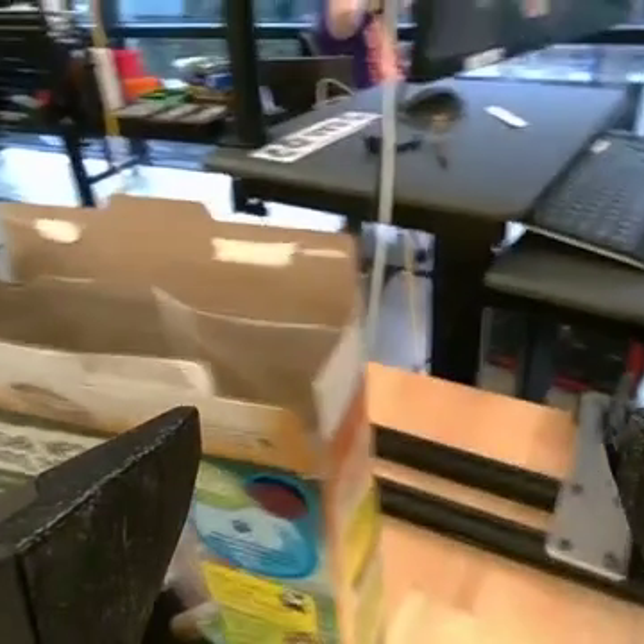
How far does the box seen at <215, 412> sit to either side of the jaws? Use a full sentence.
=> Relative to the jaws, the side-to-side position of the box seen at <215, 412> is 0.04 m to the left.
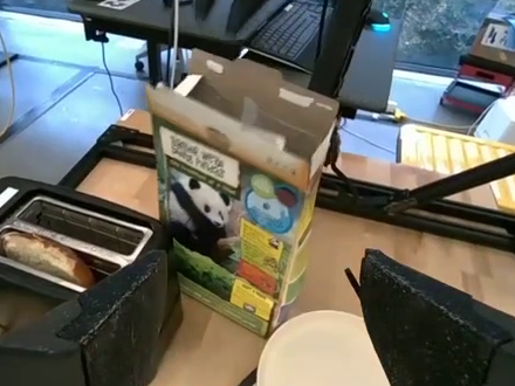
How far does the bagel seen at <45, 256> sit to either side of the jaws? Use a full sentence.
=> Relative to the jaws, the side-to-side position of the bagel seen at <45, 256> is 0.17 m to the left.
